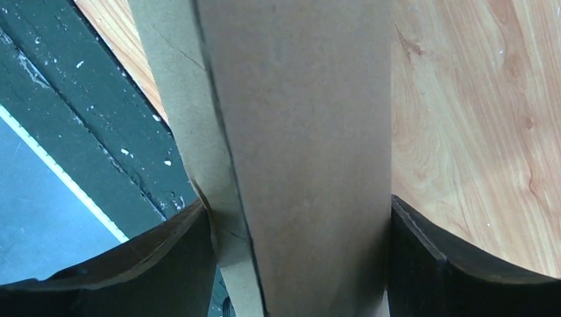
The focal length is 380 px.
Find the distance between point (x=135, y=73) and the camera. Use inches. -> About 12.0 in from the camera.
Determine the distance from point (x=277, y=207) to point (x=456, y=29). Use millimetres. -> approx 220 mm
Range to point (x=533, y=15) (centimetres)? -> I'd say 24.0 cm.
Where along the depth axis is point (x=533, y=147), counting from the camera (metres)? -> That's 0.286 m.
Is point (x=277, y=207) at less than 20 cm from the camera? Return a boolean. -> true
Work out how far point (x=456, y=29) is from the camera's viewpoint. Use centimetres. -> Close to 25.2 cm.
